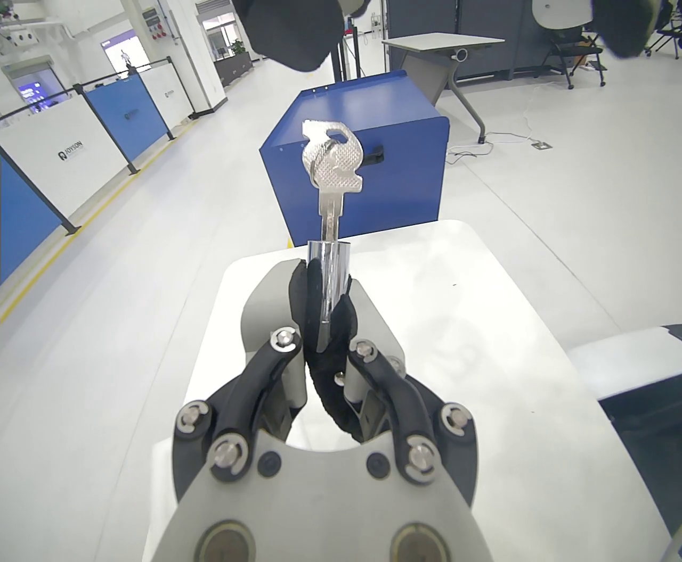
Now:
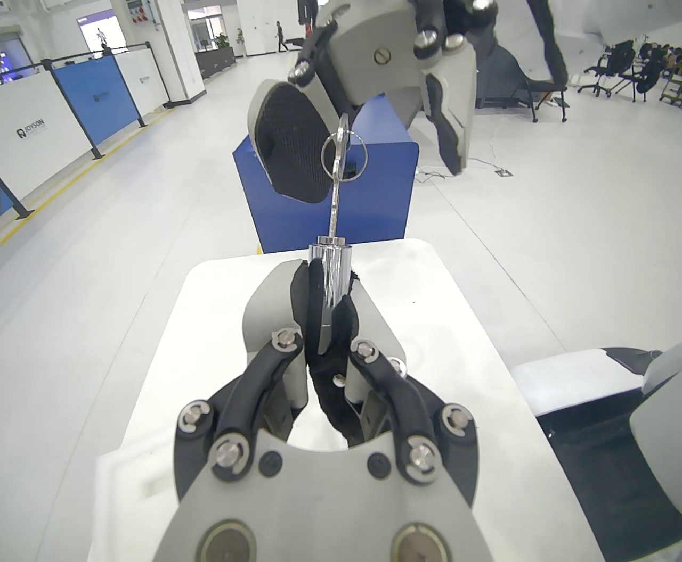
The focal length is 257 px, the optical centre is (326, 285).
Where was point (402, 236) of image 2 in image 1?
[436, 218]
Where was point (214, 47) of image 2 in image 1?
[231, 54]
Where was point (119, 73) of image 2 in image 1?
[145, 90]
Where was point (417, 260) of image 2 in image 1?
[455, 241]
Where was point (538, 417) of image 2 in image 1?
[600, 401]
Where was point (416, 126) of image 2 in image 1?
[442, 106]
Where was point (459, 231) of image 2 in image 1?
[496, 211]
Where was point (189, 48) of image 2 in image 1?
[208, 58]
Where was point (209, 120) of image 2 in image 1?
[233, 126]
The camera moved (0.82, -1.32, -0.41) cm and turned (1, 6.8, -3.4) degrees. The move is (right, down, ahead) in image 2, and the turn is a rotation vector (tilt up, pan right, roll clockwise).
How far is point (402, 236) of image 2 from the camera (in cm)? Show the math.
Match in image 1: (436, 218)
Lens distortion: small
With the camera's turn undone = (436, 218) rotated by (-1, -6.8, 3.4) degrees = (405, 231)
Disparity in y = 231 - 236 = -5 px, too small to triangulate
Estimated depth ≈ 69.7 cm
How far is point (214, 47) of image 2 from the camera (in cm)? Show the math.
Match in image 1: (231, 54)
Lens distortion: too large to triangulate
Estimated depth ≈ 523.3 cm
